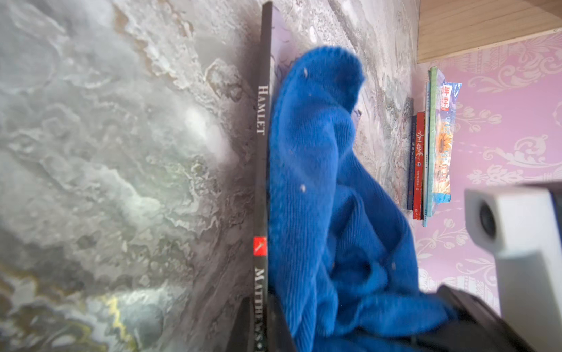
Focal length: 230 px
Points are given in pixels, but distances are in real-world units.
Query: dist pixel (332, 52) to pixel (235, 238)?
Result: 4.3 in
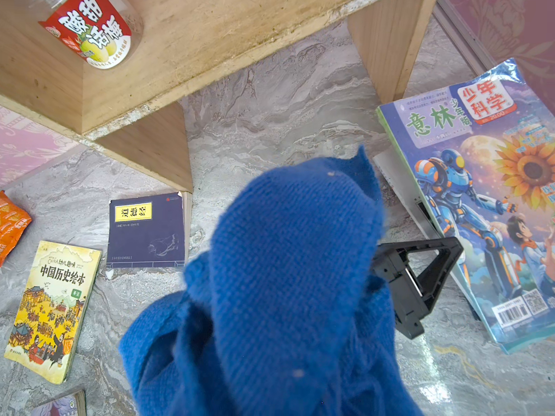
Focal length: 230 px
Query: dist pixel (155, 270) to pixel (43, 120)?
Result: 11.5 in
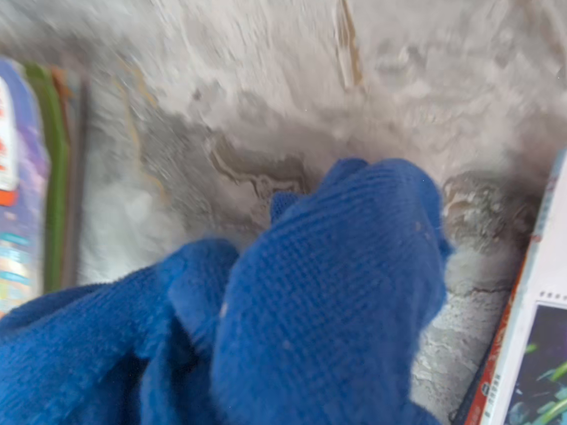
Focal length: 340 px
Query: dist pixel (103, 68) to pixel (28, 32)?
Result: 1.4 in
